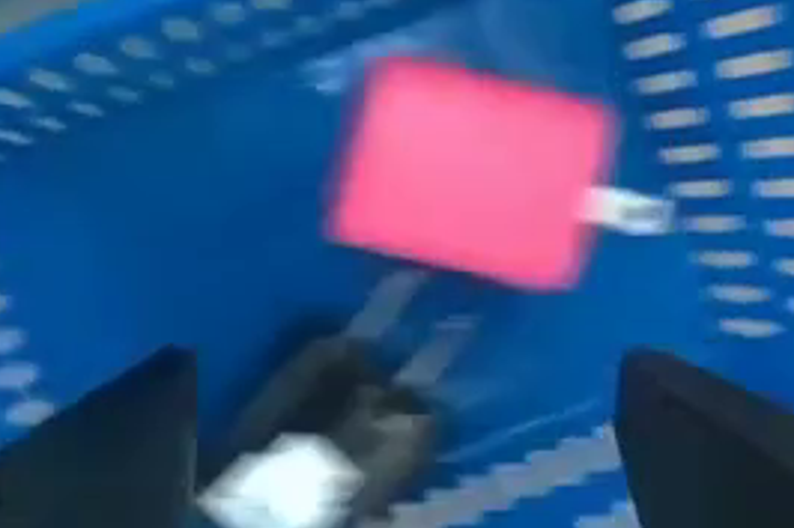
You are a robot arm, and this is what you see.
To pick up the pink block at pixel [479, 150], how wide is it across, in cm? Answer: 4.0 cm
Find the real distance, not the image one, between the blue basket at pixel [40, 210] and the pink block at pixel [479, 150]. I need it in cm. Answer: 8.4 cm
